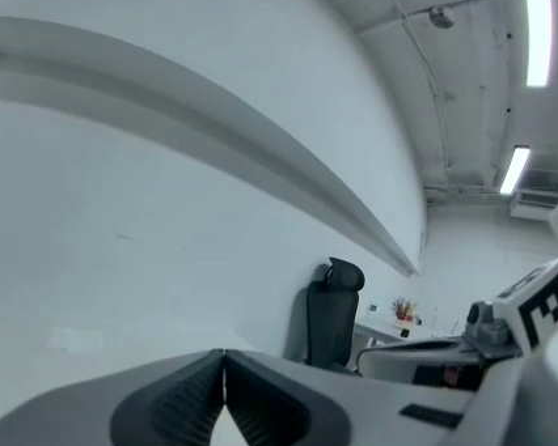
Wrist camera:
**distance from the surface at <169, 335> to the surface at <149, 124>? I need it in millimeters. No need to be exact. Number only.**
639

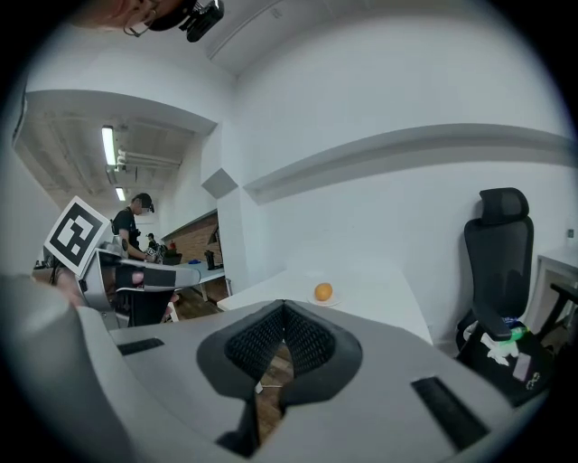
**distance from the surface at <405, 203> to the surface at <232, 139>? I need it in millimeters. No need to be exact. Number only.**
1360

